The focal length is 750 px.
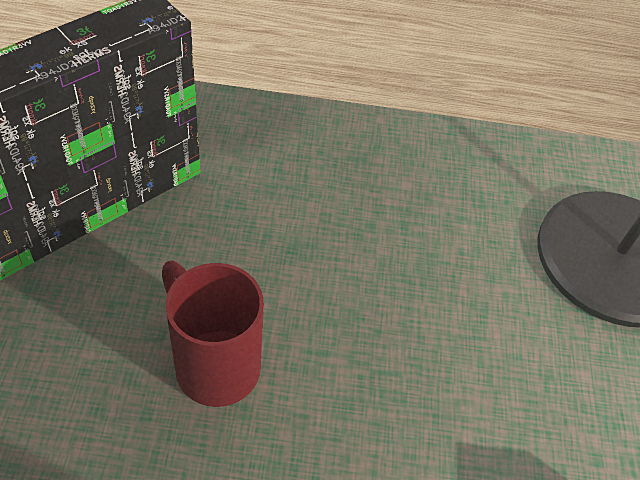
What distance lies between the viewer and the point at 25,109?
549mm

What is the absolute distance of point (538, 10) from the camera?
2.459 meters

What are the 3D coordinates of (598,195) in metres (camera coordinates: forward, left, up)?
(0.751, -0.279, 0.045)

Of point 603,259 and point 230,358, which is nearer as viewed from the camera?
point 230,358

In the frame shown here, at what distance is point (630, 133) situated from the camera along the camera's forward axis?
214.3 cm

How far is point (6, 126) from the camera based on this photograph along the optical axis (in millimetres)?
547

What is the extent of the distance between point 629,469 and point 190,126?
0.474m

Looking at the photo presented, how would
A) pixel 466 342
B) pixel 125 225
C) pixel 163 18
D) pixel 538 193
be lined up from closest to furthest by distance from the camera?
pixel 163 18 < pixel 466 342 < pixel 125 225 < pixel 538 193

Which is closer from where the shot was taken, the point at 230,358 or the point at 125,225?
the point at 230,358

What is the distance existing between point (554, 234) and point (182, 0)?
1.893 meters

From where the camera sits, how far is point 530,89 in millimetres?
2220

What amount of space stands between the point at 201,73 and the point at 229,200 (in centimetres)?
149.7

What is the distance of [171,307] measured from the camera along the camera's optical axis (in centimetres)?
54.9

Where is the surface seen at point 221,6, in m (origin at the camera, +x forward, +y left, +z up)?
(2.330, 0.306, 0.726)

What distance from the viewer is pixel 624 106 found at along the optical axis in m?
2.211

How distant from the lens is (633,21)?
2.468m

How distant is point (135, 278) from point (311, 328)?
0.536ft
